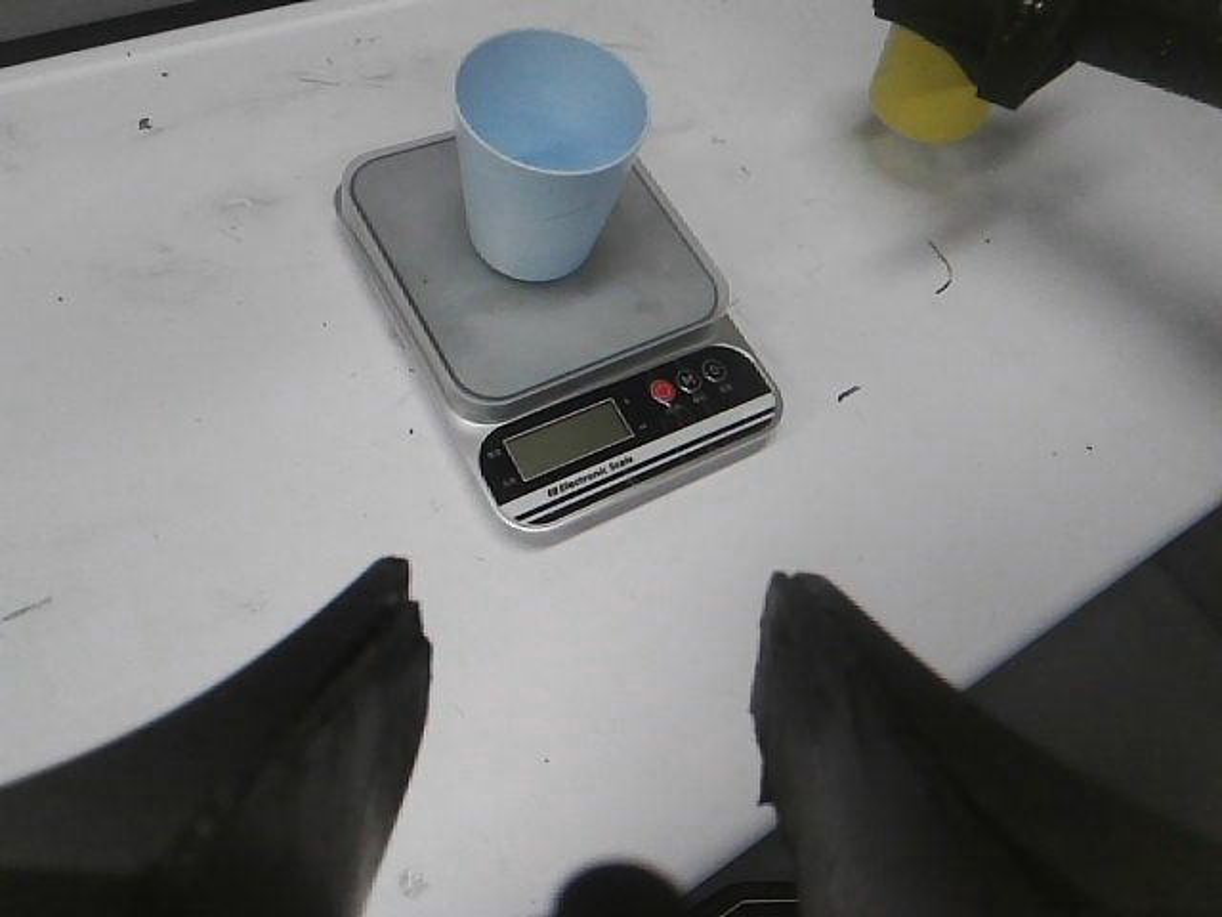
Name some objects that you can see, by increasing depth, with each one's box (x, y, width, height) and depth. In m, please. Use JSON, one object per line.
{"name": "light blue cup", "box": [456, 29, 191, 252], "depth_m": 0.408}
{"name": "silver electronic scale", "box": [336, 134, 445, 399], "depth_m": 0.414}

